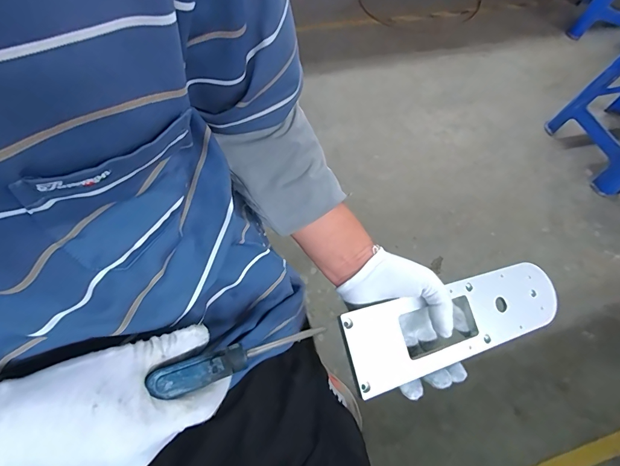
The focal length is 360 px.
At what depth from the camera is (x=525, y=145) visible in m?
1.240

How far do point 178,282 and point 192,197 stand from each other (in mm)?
72

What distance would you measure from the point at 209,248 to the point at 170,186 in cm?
6.3

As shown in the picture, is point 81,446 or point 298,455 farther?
point 298,455

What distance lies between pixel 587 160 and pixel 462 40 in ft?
2.332

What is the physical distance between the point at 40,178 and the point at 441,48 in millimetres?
1637

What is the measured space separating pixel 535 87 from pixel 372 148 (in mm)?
671

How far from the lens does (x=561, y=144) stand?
1.216m

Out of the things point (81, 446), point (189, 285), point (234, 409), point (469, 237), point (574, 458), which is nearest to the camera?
point (81, 446)

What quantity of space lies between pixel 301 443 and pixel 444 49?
1.576 m

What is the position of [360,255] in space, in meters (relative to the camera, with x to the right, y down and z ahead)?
(0.054, 0.024, 0.381)

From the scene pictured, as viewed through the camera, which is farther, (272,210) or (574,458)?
(574,458)

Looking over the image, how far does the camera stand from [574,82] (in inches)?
50.54

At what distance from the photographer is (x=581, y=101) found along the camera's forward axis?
1146 mm

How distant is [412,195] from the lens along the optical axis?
1.135 metres

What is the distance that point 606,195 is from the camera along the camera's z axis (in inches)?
43.69

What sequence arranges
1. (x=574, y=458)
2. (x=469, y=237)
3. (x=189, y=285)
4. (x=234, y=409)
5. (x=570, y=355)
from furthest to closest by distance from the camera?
1. (x=469, y=237)
2. (x=570, y=355)
3. (x=574, y=458)
4. (x=234, y=409)
5. (x=189, y=285)

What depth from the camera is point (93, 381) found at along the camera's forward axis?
223 millimetres

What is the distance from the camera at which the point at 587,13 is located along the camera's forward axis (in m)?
1.356

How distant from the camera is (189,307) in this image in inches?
11.68

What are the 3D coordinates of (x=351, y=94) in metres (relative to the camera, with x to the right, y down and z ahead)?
(0.154, -0.508, 1.327)

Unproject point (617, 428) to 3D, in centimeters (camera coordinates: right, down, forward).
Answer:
(68.4, 43.4, 80.4)

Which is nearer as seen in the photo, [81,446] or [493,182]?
[81,446]
